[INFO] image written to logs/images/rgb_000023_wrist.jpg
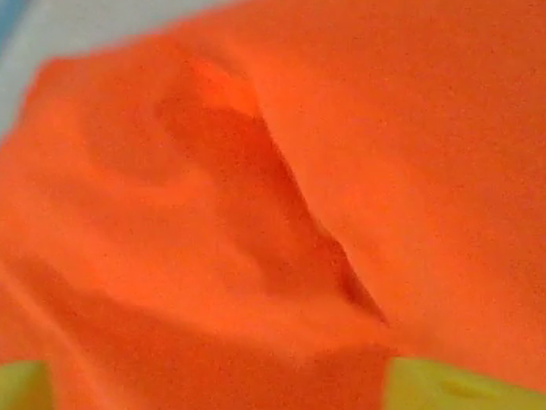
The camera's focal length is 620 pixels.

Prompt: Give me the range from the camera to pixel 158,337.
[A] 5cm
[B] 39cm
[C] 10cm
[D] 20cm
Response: [B]

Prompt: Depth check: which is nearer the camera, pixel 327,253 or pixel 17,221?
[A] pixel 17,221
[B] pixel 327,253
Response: [B]

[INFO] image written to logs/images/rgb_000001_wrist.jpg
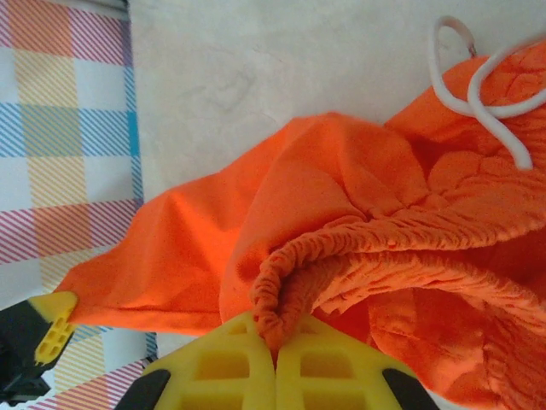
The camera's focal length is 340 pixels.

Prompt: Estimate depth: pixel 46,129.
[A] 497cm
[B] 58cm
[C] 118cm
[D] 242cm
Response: [B]

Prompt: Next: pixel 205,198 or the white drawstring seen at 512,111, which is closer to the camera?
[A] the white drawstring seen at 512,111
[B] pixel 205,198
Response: [A]

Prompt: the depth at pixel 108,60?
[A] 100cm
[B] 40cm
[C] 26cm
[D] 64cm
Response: [D]

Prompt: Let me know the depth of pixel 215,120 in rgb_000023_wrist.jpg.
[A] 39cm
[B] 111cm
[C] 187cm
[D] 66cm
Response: [A]

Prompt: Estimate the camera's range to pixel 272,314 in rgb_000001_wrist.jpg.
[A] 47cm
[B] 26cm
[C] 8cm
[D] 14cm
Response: [C]

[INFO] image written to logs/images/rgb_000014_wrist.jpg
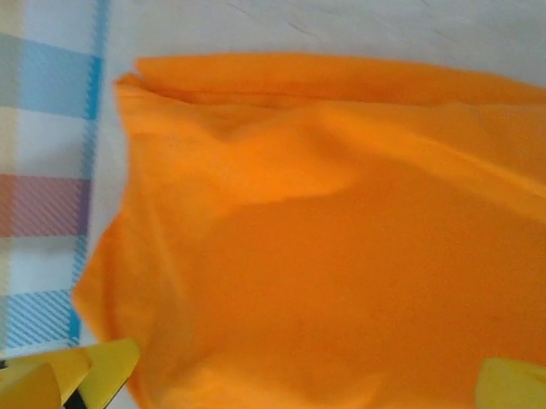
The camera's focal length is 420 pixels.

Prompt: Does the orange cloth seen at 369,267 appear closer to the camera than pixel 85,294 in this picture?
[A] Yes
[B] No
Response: [A]

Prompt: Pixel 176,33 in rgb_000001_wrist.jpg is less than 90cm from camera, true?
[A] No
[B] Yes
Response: [B]

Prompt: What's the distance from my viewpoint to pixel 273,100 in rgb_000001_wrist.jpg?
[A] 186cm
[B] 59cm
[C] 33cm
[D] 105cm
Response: [C]

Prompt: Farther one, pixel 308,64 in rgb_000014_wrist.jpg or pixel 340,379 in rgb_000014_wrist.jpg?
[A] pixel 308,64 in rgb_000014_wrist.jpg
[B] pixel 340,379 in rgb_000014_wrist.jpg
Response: [A]

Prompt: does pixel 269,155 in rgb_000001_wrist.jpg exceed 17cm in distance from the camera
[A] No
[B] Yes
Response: [B]

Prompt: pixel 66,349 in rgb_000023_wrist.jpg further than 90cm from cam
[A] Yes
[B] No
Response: [B]

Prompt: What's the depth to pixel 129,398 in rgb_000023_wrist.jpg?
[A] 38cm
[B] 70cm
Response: [A]

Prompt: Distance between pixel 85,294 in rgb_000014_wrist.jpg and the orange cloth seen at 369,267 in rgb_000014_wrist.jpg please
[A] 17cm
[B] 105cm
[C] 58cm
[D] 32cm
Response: [D]

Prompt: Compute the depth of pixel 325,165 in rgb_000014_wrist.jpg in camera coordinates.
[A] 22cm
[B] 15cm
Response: [A]

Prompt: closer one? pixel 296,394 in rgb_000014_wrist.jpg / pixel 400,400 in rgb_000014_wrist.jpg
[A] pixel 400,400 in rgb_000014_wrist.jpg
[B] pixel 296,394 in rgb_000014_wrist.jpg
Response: [A]

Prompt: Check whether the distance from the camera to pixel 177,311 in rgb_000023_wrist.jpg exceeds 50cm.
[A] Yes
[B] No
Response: [B]

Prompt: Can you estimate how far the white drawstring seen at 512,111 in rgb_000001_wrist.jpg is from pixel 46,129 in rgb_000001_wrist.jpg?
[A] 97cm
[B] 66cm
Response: [B]

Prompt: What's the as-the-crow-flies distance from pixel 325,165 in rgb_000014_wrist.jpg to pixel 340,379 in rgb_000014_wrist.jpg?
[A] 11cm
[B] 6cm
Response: [A]

